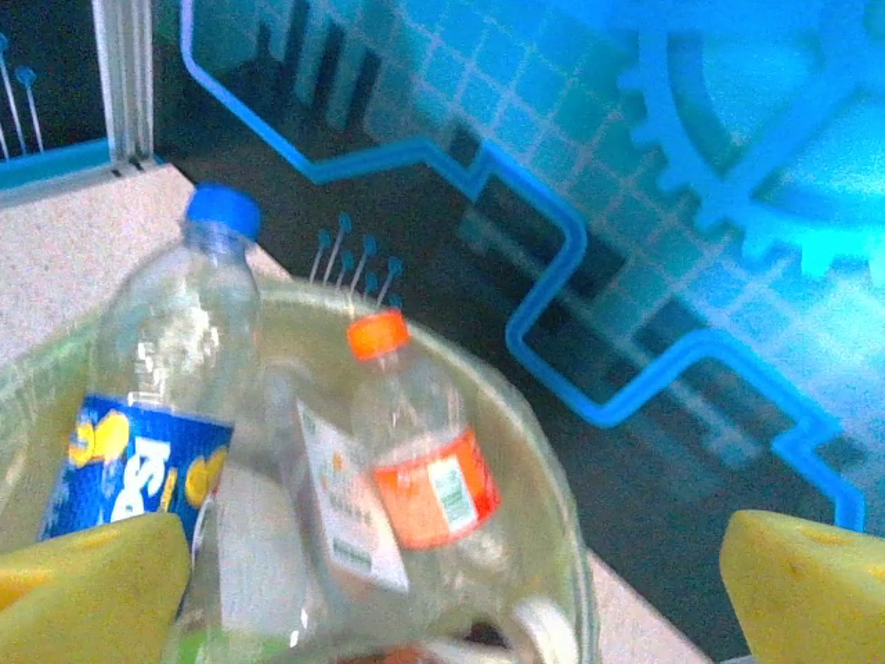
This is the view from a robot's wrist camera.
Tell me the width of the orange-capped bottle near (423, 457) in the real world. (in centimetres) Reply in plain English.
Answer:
The physical width of the orange-capped bottle near (423, 457) comes out to 5.7 cm.
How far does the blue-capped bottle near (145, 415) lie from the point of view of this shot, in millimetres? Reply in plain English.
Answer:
The blue-capped bottle near (145, 415) is at a depth of 194 mm.
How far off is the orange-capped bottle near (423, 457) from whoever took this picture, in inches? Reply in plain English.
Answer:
The distance between the lens and the orange-capped bottle near (423, 457) is 10.1 in.
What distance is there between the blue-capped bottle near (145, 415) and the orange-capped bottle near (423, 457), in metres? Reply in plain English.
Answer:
The vector from the blue-capped bottle near (145, 415) to the orange-capped bottle near (423, 457) has a length of 0.120 m.
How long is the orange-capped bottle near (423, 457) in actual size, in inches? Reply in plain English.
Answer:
A ruler laid along the orange-capped bottle near (423, 457) would read about 4.5 in.
